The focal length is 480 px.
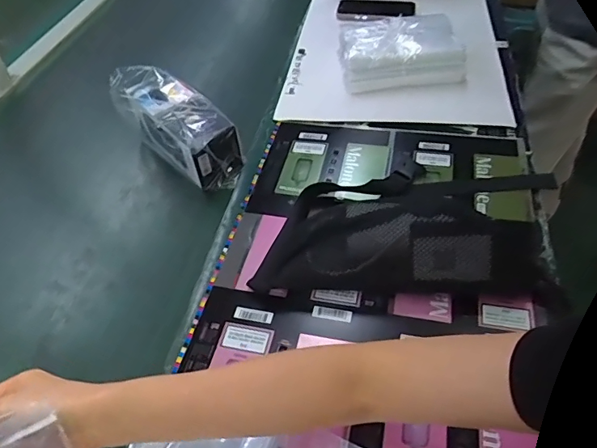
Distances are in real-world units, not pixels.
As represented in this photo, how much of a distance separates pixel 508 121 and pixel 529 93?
0.165 metres

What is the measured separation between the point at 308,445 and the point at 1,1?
5.489 ft

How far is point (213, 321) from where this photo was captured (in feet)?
1.719

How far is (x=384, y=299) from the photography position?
1.727 ft

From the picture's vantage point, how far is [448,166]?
66.1 centimetres

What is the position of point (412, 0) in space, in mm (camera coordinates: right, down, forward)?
(245, -478, 1020)

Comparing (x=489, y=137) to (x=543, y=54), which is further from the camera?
(x=543, y=54)

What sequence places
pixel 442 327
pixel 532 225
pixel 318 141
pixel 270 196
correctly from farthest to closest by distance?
pixel 318 141 → pixel 270 196 → pixel 532 225 → pixel 442 327

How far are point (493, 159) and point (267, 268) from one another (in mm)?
358

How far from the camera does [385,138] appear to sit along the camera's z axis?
70.7 centimetres

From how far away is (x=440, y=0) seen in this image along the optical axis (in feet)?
3.441

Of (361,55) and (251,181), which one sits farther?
(361,55)

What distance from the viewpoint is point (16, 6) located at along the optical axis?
4.996ft

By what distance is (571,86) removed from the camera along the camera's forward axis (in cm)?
100.2

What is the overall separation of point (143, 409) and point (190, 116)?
396 millimetres

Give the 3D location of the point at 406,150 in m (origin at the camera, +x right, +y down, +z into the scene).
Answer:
(0.156, -0.107, 0.690)

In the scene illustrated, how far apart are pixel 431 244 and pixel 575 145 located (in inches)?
29.62

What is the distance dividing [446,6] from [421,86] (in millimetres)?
396

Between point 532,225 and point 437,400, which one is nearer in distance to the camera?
point 437,400

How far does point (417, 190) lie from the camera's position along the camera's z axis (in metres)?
0.622

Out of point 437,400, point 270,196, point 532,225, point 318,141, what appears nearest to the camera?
point 437,400

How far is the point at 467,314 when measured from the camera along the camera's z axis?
50.9cm

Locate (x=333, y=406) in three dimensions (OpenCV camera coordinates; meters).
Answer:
(0.028, 0.143, 0.373)
